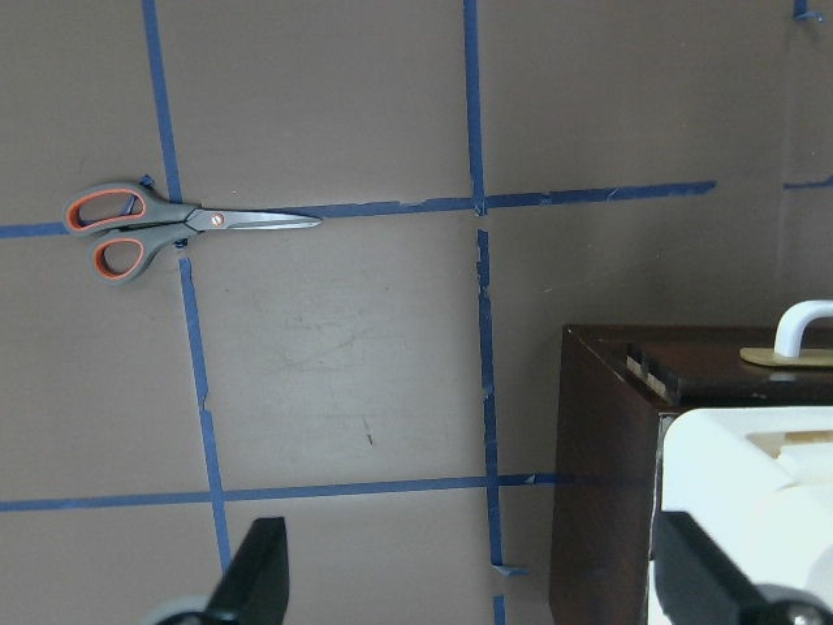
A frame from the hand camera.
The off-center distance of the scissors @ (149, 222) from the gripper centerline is 0.227 m left.
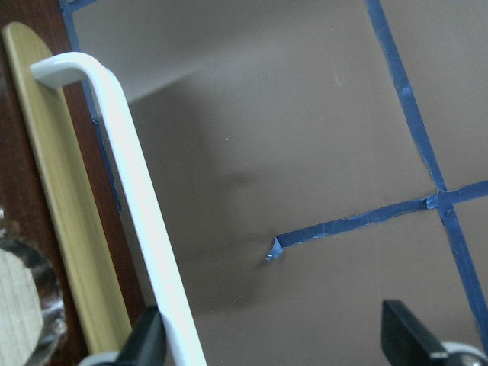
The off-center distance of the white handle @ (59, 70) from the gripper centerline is 0.094 m left.
